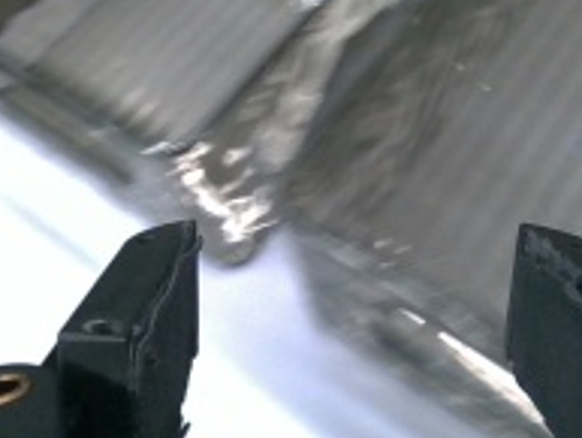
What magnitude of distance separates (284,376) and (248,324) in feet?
0.07

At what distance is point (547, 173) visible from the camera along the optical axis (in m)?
0.24

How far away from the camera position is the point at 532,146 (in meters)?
0.25

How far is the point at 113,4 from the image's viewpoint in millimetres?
316

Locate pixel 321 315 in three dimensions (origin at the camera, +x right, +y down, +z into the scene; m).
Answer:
(0.010, 0.032, 0.220)

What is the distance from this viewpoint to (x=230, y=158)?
19.1 centimetres

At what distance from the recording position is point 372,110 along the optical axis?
0.659 feet

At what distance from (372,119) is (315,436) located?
0.10 metres

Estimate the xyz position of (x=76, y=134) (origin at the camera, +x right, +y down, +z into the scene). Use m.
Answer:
(-0.091, -0.036, 0.278)

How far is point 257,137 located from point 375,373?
85mm

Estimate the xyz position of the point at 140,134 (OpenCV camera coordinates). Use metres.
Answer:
(-0.063, -0.035, 0.274)

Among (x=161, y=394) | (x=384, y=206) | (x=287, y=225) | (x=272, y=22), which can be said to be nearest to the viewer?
(x=161, y=394)

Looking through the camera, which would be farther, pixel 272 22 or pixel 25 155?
pixel 272 22

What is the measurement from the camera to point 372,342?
20.7cm

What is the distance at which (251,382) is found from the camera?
0.22m

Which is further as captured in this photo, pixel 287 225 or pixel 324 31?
pixel 324 31

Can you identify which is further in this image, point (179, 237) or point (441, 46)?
point (441, 46)

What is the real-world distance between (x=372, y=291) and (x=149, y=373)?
0.10 metres

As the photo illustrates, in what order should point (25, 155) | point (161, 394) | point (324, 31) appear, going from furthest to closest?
point (25, 155) → point (324, 31) → point (161, 394)

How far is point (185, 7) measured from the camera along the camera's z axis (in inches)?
12.11

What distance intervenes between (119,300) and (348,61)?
0.530ft

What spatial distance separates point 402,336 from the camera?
7.12 inches
